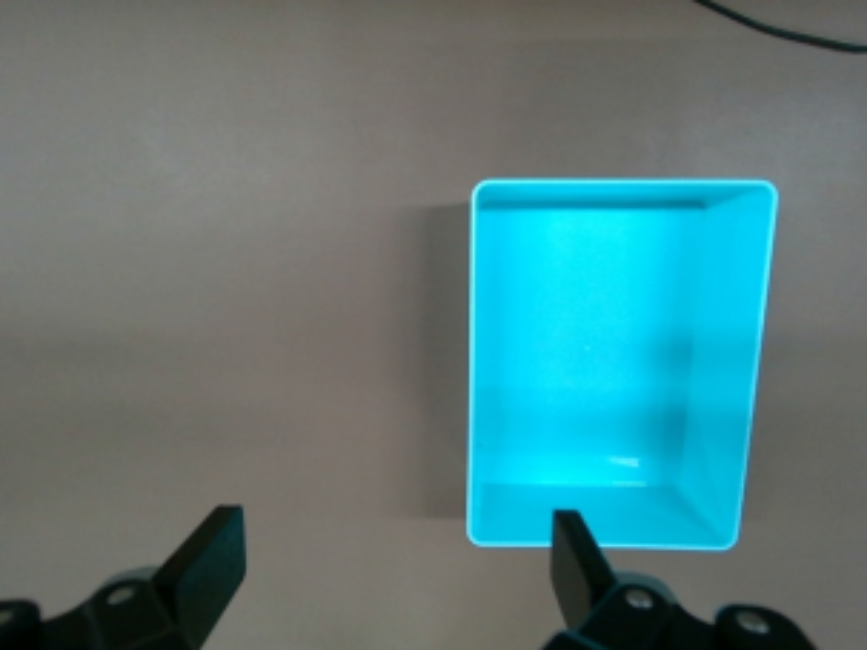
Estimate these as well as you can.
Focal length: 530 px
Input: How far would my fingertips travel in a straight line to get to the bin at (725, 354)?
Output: 36.4 cm
